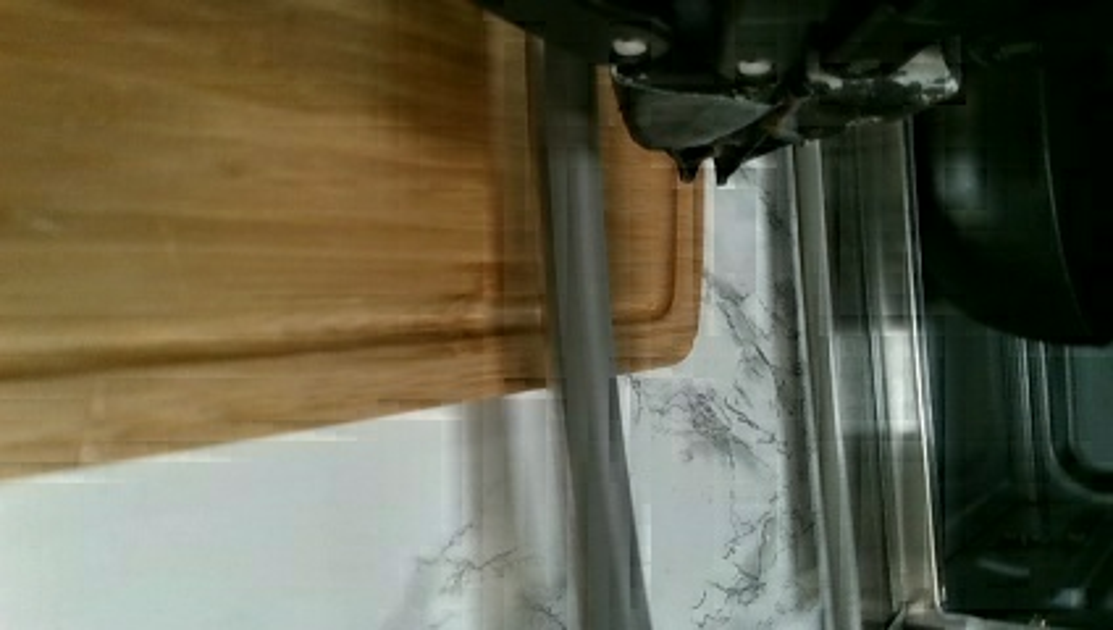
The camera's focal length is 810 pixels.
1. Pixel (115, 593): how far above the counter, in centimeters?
0.0
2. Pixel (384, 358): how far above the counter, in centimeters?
1.8
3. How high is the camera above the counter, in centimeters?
16.4
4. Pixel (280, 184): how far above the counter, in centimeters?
1.9
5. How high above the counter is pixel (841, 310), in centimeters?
2.5
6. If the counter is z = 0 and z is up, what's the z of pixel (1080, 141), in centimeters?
11.0
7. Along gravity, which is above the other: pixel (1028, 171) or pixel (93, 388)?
pixel (1028, 171)
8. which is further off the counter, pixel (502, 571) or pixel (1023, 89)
pixel (1023, 89)
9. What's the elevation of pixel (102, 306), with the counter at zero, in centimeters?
1.8
